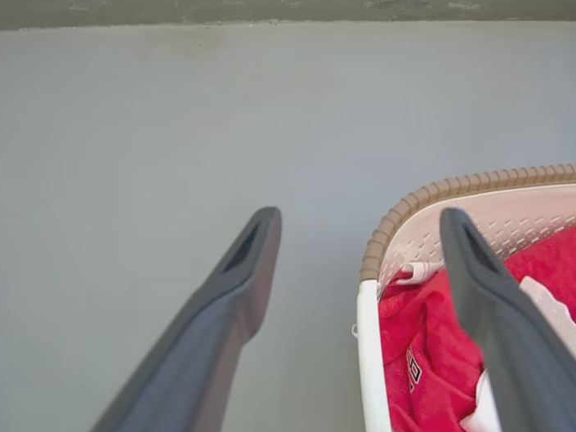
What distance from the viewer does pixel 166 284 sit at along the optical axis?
34.7cm

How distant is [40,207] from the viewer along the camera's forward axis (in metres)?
0.382

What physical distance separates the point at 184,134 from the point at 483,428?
14.17 inches

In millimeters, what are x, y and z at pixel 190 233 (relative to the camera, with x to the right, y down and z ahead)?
(-84, 14, 367)

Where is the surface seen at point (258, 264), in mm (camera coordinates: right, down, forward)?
(-6, 10, 89)

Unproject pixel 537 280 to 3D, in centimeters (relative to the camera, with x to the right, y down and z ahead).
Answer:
(17.3, 4.6, 25.6)

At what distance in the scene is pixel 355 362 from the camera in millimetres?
315

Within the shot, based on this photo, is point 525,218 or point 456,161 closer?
point 525,218

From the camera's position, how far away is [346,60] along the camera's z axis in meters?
0.459

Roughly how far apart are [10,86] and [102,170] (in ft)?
0.524

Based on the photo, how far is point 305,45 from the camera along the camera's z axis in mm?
471

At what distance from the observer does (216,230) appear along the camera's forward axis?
367 millimetres

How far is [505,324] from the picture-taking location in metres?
0.067

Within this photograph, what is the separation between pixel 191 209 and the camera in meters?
0.378

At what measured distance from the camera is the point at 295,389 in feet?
1.011

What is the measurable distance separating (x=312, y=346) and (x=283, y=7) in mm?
389

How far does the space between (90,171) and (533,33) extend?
1.837ft

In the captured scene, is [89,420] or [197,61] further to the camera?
[197,61]

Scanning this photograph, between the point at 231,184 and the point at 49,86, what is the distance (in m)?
0.233

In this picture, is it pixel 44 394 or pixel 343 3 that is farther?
pixel 343 3

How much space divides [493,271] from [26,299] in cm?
36.9
